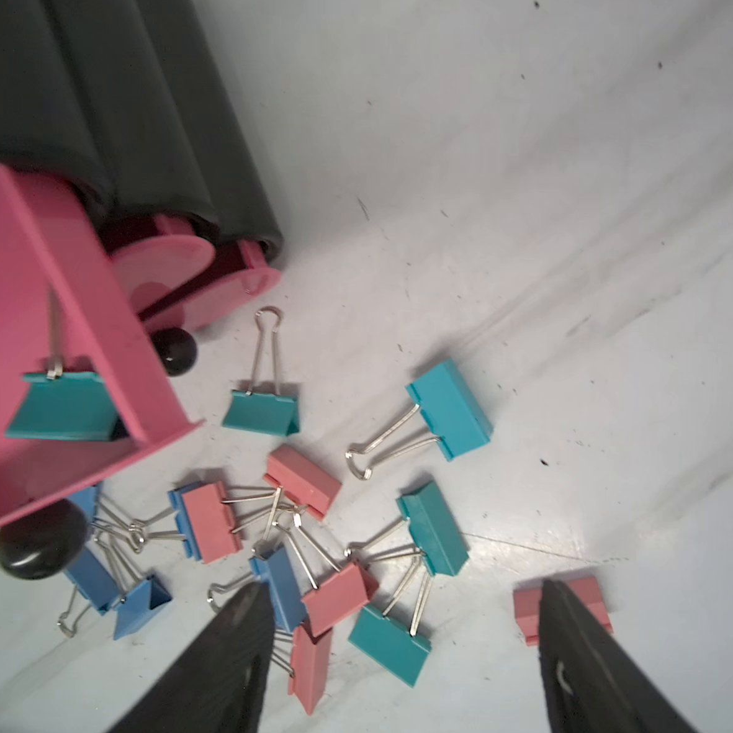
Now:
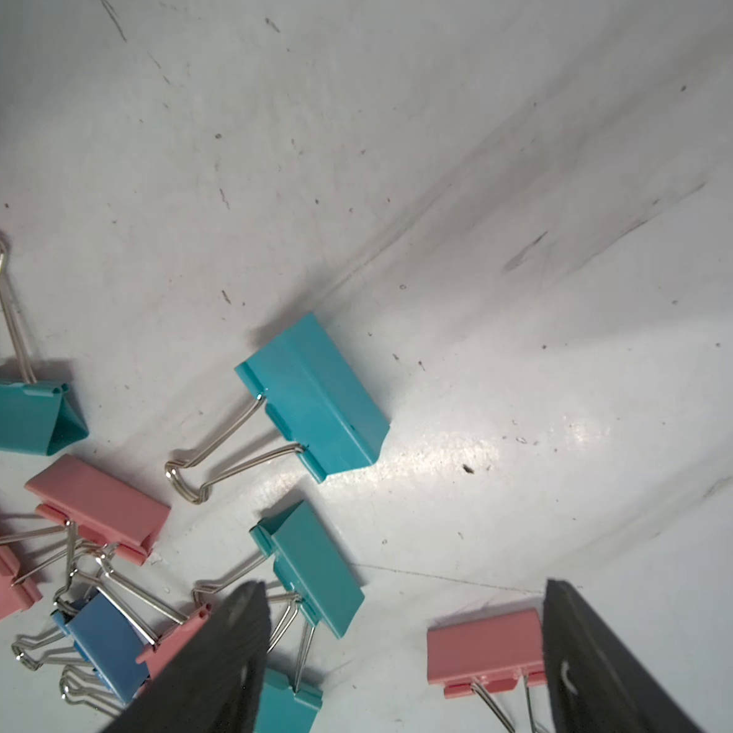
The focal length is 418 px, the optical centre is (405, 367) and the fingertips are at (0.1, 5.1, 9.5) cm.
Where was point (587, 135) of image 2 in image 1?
[611, 265]
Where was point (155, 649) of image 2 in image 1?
[316, 592]
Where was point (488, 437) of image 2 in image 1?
[557, 440]
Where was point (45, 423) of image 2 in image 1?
[285, 418]
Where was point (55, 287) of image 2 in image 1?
[302, 340]
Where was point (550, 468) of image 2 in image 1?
[600, 464]
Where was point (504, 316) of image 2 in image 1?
[566, 362]
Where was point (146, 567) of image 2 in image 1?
[317, 529]
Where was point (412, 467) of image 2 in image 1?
[506, 460]
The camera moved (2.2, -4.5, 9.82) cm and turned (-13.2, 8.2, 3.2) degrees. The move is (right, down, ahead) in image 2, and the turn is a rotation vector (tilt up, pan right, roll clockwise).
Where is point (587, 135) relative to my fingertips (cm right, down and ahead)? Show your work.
In image 1: (611, 265)
Lens distortion: small
With the camera's turn undone = (611, 265) rotated by (13.2, -8.2, -3.2) degrees = (547, 154)
Shift in x = 547 - 587 = -40 px
Pixels from centre = 547 - 405 = 142 px
Depth = (focal length * move right - pixels from centre * move ahead) / shift = (418 * 2.2 - 142 * 9.82) / (-40) = (919.6 - 1394.44) / (-40) = -474.84 / (-40) = 11.9 cm
Right of the camera ≈ 5.2 cm
Down from the camera ≈ -6.2 cm
From the fingertips = (right, down, depth) - fingertips = (5.2, -6.2, 11.9) - (0.1, 5.1, 9.5) = (5.1, -11.3, 2.4) cm
Would closing now pinch that exact spot? no
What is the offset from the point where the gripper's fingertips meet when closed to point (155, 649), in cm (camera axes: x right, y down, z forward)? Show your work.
In image 1: (316, 592)
Lens distortion: small
With the camera's turn undone = (316, 592) rotated by (13.2, -8.2, -3.2) degrees = (272, 491)
Shift in y = 491 - 649 = -158 px
Pixels from centre = 491 - 367 = 124 px
Depth = (focal length * move down - pixels from centre * move ahead) / shift = (418 * (-4.5) - 124 * 9.82) / (-158) = (-1881 - 1217.68) / (-158) = -3098.68 / (-158) = 19.6 cm
Right of the camera ≈ -11.7 cm
Down from the camera ≈ 12.4 cm
From the fingertips = (right, down, depth) - fingertips = (-11.7, 12.4, 19.6) - (0.1, 5.1, 9.5) = (-11.8, 7.3, 10.1) cm
Would closing now pinch that exact spot? no
